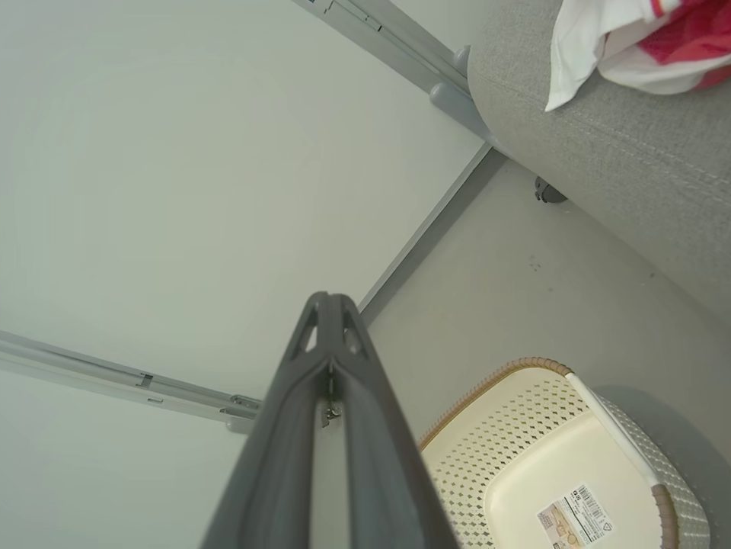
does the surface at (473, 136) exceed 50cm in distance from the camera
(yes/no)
Yes.
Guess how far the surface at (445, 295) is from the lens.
Approx. 82.8cm.
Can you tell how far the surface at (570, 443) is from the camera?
Approx. 50.5cm.
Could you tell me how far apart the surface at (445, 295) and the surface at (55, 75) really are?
Approx. 83.1cm.
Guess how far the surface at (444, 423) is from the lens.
Approx. 50.1cm.
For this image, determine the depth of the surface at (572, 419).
Approx. 49.7cm.
